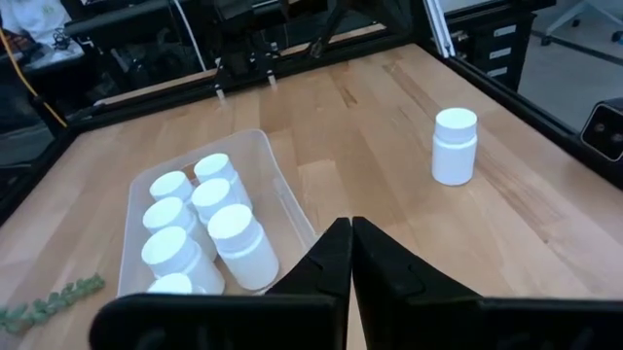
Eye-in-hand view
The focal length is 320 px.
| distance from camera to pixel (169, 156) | 19.5 in |
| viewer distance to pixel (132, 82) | 84.4 in |
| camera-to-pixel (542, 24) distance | 96.1 in |
